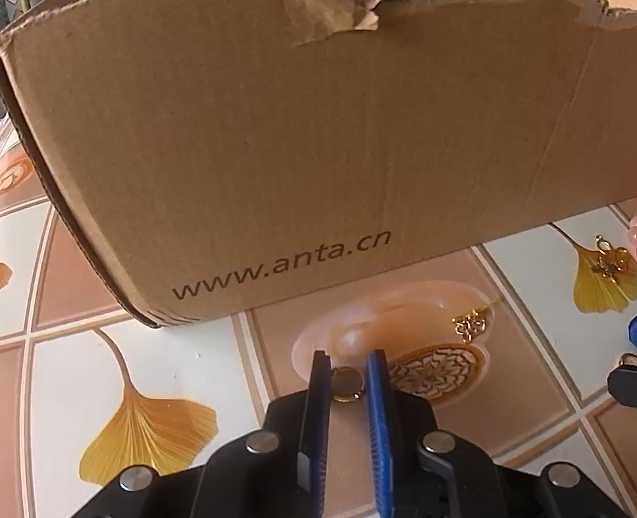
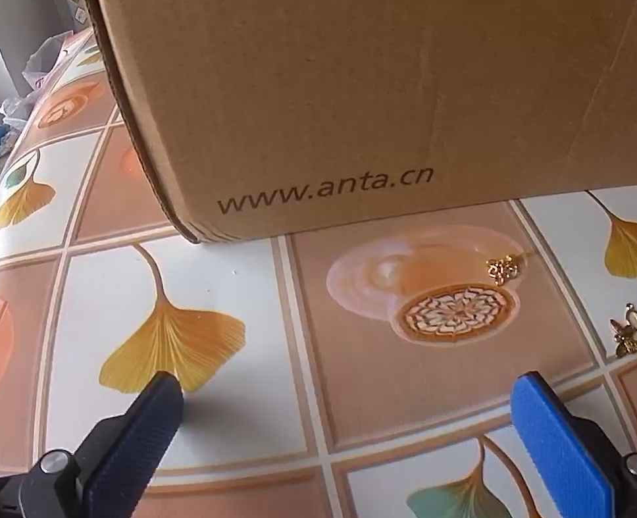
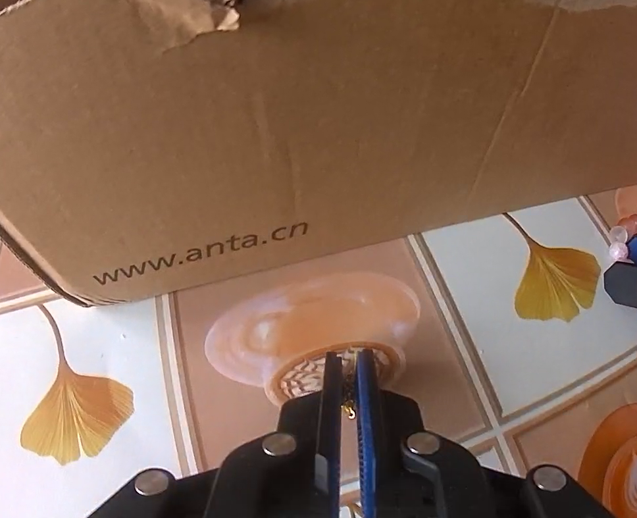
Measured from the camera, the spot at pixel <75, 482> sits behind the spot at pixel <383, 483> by 1.7 inches.
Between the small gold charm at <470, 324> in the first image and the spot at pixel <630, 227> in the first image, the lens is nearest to the small gold charm at <470, 324> in the first image.
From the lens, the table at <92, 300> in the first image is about 5.9 inches away.
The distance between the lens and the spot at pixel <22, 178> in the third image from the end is 8.5 inches.
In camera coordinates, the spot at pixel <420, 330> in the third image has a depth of 5.3 inches.
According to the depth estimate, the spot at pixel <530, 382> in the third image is 4.8 inches from the camera.
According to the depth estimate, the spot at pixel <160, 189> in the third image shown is 3.9 inches from the camera.
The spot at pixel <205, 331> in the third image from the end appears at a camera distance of 5.5 inches.
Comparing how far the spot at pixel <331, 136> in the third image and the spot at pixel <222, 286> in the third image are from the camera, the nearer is the spot at pixel <331, 136> in the third image.
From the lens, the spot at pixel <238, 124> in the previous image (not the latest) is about 4.3 inches away.
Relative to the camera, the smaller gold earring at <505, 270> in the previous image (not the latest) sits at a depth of 5.4 inches.
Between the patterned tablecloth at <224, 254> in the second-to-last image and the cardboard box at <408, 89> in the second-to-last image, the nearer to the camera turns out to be the cardboard box.
